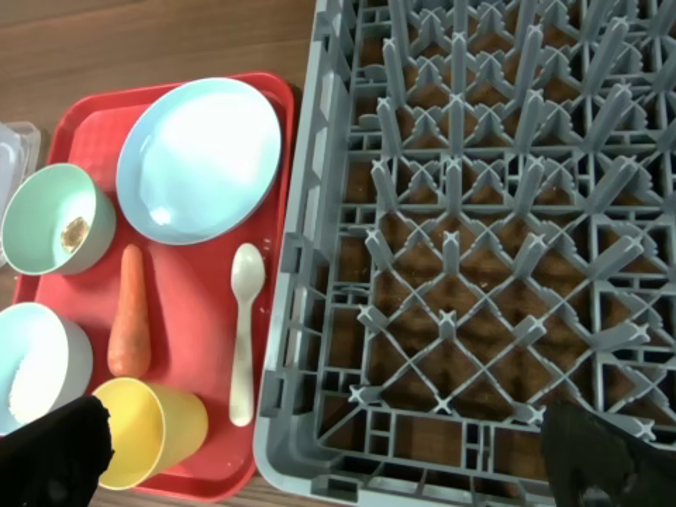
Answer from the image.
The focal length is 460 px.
The distance separating the dishwasher rack near [540, 211] from the fingertips is 329 millimetres.
